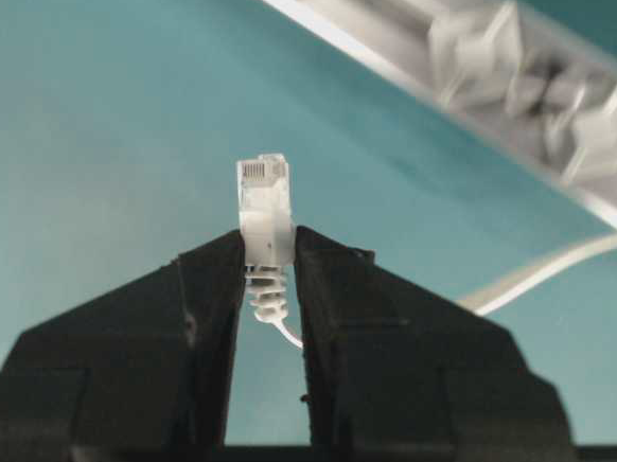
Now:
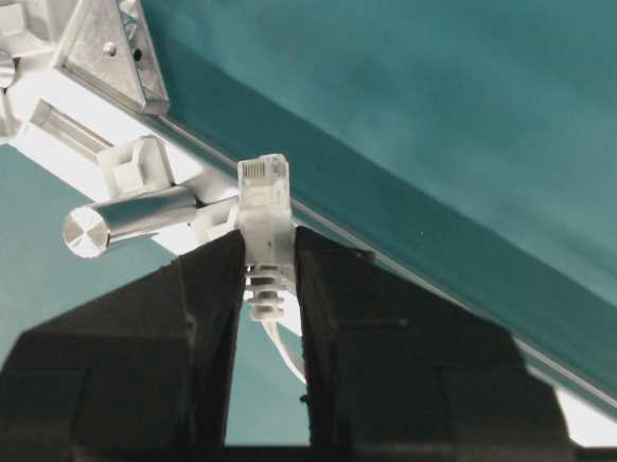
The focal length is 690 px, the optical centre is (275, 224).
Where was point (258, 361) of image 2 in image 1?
[334, 140]
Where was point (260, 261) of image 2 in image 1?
moved
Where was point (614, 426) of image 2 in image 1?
out of view
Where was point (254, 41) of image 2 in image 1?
out of view
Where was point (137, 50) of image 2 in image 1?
out of view
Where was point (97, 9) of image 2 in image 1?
out of view
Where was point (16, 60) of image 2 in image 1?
out of view
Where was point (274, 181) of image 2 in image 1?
moved
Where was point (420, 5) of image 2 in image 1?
out of view
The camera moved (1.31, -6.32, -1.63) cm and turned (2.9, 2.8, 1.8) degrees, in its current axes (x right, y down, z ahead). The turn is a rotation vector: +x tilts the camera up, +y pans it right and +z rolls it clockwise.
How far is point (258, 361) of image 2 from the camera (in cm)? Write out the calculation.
Match in image 1: (334, 140)
Lens distortion: small
With the camera's turn undone = (334, 140) rotated by (-2.9, -2.8, -1.8) degrees = (298, 174)
Shift in y = 174 − 361 = -187 px
Pixels from centre = 174 − 224 = -50 px
Depth = (focal length × move down − pixels from centre × move ahead) / shift = (690 × (-6.32) − (-50) × (-1.63)) / (-187) = (-4360.8 − 81.5) / (-187) = -4442.3 / (-187) = 23.8 cm
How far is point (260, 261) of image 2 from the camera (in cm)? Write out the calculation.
Match in image 1: it moved, so can't triangulate
Estimated depth ≈ 15.8 cm
